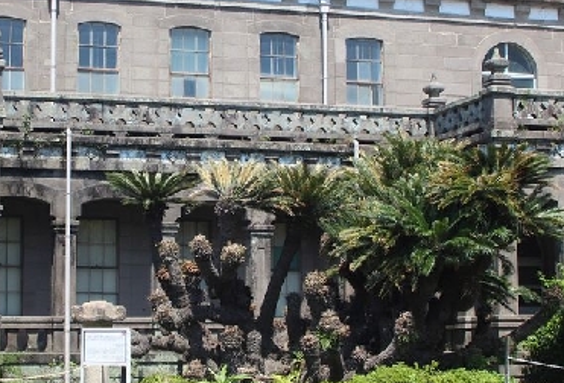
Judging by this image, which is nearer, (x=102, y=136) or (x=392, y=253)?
(x=392, y=253)

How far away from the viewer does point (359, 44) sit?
118ft

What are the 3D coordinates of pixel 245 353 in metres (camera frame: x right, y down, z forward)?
(-0.57, 2.51, 25.01)

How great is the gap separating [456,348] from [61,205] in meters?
7.89

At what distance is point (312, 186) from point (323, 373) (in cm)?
292

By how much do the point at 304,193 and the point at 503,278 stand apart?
372 centimetres

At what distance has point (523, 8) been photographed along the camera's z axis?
37.2 metres

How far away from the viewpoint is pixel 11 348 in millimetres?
29223

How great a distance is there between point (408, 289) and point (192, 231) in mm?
9256

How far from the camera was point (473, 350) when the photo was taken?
25.9 m

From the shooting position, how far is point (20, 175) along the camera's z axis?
30.1 meters

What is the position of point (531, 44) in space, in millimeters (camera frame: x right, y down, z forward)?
(5740, -3388, 37188)

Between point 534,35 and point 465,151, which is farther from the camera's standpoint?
point 534,35

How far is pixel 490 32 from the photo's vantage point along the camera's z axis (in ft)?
121

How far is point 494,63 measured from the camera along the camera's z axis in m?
30.8

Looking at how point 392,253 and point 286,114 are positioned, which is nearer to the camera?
point 392,253

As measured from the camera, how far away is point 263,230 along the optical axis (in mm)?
31559

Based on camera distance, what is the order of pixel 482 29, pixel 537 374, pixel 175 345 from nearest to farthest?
pixel 175 345 < pixel 537 374 < pixel 482 29

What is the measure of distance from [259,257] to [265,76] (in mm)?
5255

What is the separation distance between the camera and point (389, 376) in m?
23.3

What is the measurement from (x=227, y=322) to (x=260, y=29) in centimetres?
1161

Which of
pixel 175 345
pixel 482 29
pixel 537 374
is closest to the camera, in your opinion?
pixel 175 345

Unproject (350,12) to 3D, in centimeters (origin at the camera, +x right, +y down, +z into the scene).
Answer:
(153, -400, 3580)
